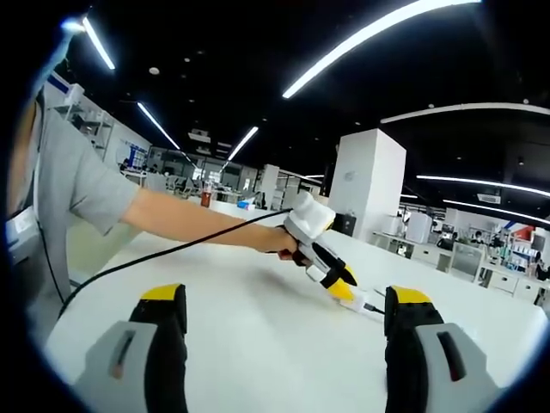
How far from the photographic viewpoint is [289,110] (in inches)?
128.30

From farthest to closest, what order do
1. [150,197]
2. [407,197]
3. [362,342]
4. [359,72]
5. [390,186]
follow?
[407,197]
[390,186]
[359,72]
[150,197]
[362,342]

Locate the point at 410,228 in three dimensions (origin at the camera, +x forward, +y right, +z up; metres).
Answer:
(2.067, 1.719, -0.249)

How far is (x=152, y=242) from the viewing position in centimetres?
35.8

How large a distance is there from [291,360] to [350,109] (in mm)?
3413

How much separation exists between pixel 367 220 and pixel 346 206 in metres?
0.505

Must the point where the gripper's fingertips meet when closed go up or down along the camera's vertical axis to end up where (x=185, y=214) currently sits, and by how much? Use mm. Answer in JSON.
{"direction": "up", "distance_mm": 48}

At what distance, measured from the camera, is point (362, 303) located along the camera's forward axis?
27.0cm

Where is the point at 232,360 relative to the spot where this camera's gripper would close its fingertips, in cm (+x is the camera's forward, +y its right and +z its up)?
(0.6, -6.6, -9.9)

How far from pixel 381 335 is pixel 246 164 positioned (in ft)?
20.950

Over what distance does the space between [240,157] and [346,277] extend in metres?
6.114

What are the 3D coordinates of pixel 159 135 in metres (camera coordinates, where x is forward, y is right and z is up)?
(4.804, -4.371, 2.599)

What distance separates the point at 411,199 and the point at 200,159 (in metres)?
7.181

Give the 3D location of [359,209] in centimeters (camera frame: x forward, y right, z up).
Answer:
(292.0, 126.6, 1.4)

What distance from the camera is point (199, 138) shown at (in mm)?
5254

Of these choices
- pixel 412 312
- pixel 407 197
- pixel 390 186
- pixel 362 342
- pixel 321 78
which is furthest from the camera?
pixel 407 197

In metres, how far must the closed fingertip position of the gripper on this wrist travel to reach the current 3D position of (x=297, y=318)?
0.159

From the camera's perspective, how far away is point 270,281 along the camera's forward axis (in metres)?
0.355

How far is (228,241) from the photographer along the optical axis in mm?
308

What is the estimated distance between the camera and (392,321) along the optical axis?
72mm

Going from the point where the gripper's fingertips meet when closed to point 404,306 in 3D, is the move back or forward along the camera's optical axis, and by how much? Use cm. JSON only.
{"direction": "back", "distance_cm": 5.5}

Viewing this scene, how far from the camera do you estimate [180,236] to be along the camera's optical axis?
27.6 centimetres

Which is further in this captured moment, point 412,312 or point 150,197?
point 150,197

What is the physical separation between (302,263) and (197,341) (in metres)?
0.219

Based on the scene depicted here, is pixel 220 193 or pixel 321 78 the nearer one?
pixel 321 78

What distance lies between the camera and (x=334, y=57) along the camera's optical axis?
1482 mm

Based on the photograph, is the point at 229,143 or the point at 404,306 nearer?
the point at 404,306
